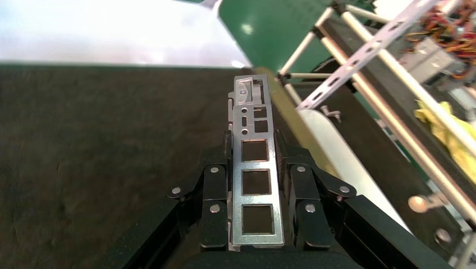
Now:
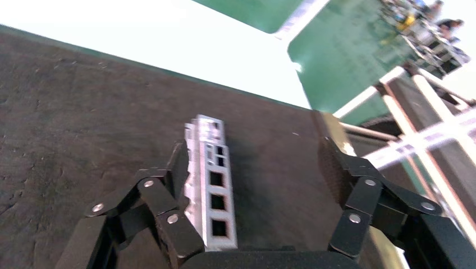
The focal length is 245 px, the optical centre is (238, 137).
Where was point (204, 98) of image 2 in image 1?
[137, 83]
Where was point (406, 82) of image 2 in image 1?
[337, 20]
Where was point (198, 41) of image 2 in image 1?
[126, 28]
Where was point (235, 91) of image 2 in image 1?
[166, 69]
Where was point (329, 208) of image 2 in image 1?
hidden
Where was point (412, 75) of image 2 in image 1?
[341, 13]
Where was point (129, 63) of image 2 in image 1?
[56, 68]
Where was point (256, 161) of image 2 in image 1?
[197, 125]
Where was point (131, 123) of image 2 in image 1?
[74, 120]
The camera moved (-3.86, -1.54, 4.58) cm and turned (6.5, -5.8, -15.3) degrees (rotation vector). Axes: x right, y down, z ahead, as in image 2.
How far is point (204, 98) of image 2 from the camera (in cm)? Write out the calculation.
Same point in image 1: (137, 83)
Lens distortion: small
Without the rotation = (137, 83) rotated by (-6.5, 5.8, 15.3) degrees = (180, 92)
Parallax in x = 180 - 204 = -24 px
Pixels from centre = 180 - 238 = -58 px
Depth = (focal length * move right - pixels from centre * move ahead) / parallax = (245 * (-3.86) - (-58) * 4.58) / (-24) = (-945.7 - (-265.64)) / (-24) = -680.06 / (-24) = 28.3 cm
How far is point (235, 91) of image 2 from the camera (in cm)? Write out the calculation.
Same point in image 1: (166, 69)
Lens distortion: small
Without the rotation = (166, 69) rotated by (-6.5, 5.8, 15.3) degrees = (209, 86)
Parallax in x = 209 - 235 = -26 px
Pixels from centre = 209 - 238 = -29 px
Depth = (focal length * move right - pixels from centre * move ahead) / parallax = (245 * (-3.86) - (-29) * 4.58) / (-26) = (-945.7 - (-132.82)) / (-26) = -812.88 / (-26) = 31.3 cm
